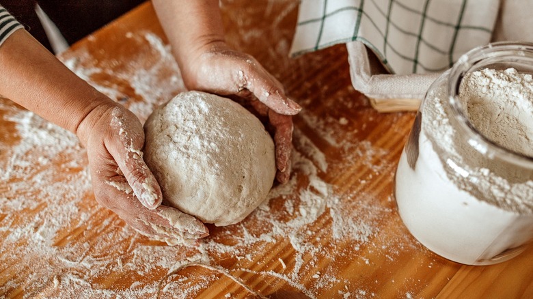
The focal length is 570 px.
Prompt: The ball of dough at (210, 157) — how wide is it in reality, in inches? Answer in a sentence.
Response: Side to side, the width of the ball of dough at (210, 157) is about 5 inches.

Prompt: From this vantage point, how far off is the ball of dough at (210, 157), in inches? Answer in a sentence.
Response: The distance from the camera to the ball of dough at (210, 157) is 21 inches.

